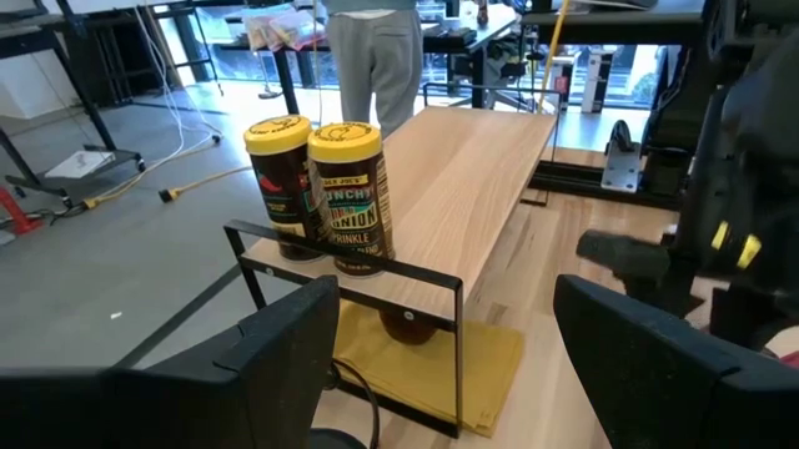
Is the yellow cloth at pixel (406, 372) situated farther than 0.6 metres from the tips of the gripper's fingers, straight-line? Answer: nope
Gripper should approach the yellow-lidded spice jar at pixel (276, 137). Up or down in the image? Answer: up
Is the yellow-lidded spice jar supposed to come closer to the camera or go farther from the camera to get to the yellow cloth at pixel (406, 372)? Answer: farther
Would the yellow-lidded spice jar require a move to the left to line up with the stationary gripper? Answer: nope
